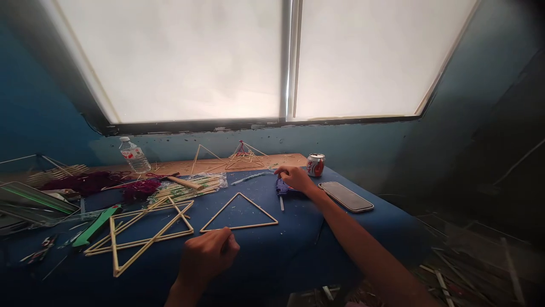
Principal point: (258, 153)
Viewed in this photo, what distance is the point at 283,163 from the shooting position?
704mm

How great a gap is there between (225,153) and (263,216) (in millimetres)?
612

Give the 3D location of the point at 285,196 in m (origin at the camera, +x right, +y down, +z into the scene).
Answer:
(0.084, 0.176, 0.417)

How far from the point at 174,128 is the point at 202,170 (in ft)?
1.184

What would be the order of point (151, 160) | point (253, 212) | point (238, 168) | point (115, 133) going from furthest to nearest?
1. point (151, 160)
2. point (115, 133)
3. point (238, 168)
4. point (253, 212)

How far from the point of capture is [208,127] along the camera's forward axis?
30.28 inches

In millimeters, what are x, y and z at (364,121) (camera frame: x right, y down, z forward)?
(697, -283, 886)

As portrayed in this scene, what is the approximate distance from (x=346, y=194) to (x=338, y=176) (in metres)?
0.160

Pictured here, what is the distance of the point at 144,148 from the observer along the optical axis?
791 mm

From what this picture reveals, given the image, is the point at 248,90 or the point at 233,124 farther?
the point at 233,124

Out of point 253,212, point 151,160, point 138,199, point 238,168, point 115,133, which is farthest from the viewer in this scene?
point 151,160

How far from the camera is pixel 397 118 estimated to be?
90.2cm

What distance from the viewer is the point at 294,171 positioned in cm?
37.9

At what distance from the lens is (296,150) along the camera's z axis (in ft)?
3.020

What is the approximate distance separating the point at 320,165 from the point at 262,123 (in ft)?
1.488

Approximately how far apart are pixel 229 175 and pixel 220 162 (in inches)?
9.17

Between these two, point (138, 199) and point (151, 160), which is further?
point (151, 160)

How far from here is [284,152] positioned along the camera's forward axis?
0.926 m

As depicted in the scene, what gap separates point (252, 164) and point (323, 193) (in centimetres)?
40.6

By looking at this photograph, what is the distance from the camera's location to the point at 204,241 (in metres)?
0.239

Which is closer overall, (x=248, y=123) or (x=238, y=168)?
(x=238, y=168)

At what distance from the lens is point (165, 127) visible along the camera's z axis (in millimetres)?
746

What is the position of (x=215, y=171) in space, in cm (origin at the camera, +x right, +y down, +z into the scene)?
(-20.0, 10.9, 62.2)
